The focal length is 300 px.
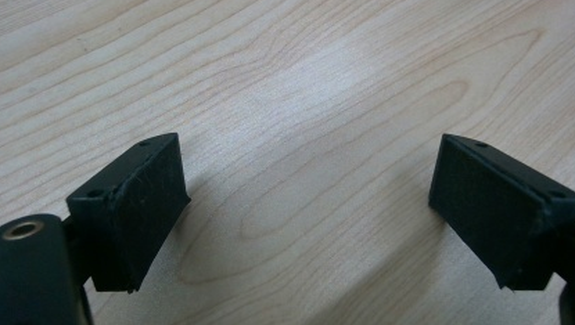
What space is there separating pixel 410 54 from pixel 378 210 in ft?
0.229

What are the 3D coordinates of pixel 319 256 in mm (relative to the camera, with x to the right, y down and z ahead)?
(10, 30, 94)

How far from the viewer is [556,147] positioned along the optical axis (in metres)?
0.109

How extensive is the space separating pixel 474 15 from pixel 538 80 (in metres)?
0.040

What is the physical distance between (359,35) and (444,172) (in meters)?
0.075

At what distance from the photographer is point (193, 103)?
11.5 cm

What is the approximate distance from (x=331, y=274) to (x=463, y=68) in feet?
0.324

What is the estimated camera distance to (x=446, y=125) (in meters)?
0.112

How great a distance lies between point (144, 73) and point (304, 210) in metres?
0.083

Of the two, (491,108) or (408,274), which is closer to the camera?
(408,274)

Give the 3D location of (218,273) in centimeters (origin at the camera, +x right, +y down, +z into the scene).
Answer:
(-2.1, 3.4, 9.2)

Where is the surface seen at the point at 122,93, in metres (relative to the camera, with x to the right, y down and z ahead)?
(-0.064, -0.027, 0.116)

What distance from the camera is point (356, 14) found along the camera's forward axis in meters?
0.133

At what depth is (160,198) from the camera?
7.3cm

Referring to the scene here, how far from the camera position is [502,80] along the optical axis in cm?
12.0

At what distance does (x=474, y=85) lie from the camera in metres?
0.119

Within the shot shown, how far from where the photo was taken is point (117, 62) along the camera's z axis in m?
0.122

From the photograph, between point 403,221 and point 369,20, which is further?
point 369,20

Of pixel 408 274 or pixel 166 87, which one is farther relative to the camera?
pixel 166 87

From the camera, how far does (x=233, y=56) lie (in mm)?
124
